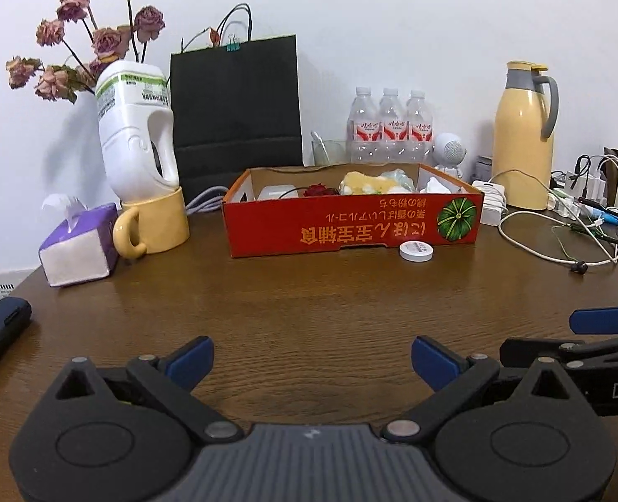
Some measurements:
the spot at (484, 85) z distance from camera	24 inches.
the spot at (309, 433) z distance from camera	2 inches.
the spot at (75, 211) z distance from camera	13 inches.
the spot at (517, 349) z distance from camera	5 inches.
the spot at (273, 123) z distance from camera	21 inches.
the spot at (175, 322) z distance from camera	10 inches.
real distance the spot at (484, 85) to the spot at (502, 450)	33 inches.
